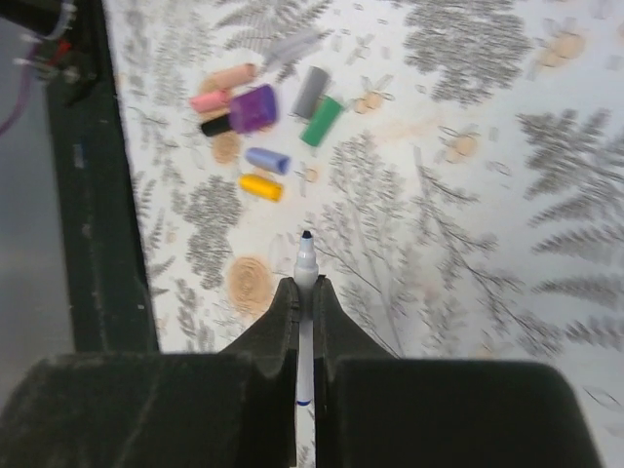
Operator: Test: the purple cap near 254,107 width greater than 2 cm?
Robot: yes
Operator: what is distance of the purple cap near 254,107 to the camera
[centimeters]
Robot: 25 cm.
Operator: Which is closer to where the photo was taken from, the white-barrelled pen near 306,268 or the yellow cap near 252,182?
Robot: The white-barrelled pen is closer.
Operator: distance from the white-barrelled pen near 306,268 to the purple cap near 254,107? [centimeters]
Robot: approx 16 cm
